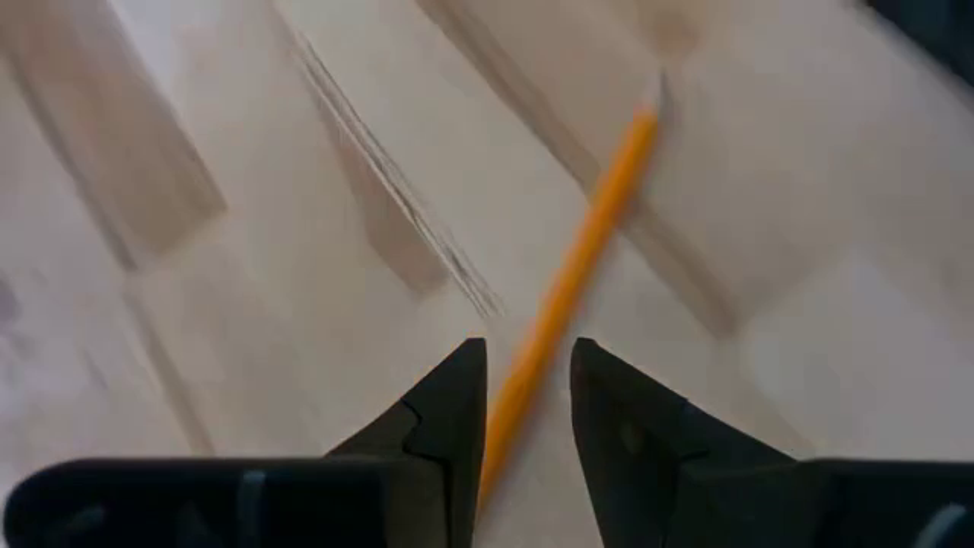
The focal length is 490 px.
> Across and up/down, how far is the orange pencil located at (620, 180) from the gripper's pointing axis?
2.6 cm to the right, then 3.4 cm up
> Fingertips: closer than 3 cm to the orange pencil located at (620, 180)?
no
